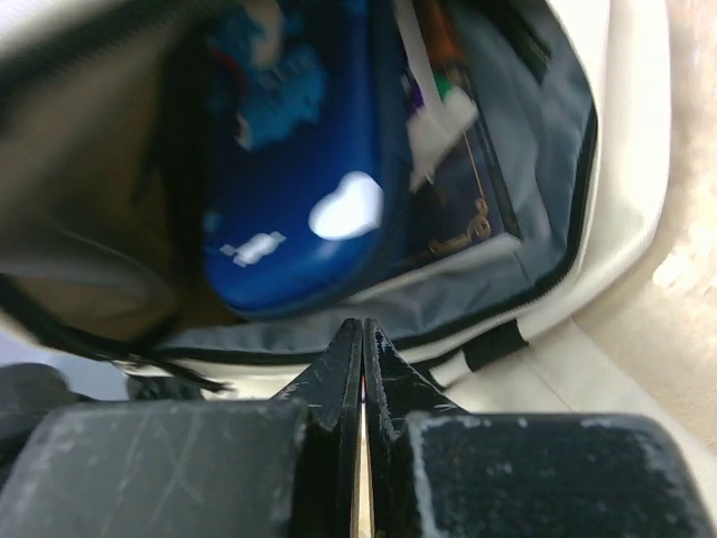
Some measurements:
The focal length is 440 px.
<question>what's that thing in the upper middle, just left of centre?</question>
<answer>It's a glossy blue case with lighter blue and white markings.</answer>
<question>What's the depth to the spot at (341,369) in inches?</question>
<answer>About 3.8in</answer>
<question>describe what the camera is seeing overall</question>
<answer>The gripper's dark jaws are at the bottom of the frame, pointing at a bag with a grey lining. Inside the bag are a shiny blue case with pale markings and a dark book with gold decoration, plus some smaller items. A pale, speckled surface shows on the right.</answer>
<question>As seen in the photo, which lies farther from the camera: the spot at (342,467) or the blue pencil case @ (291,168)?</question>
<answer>The blue pencil case @ (291,168)</answer>
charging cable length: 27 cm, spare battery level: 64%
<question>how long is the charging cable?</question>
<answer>The charging cable is 27 cm long.</answer>
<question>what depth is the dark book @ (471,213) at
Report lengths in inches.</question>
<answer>About 8.3in</answer>
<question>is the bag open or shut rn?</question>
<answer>Open</answer>
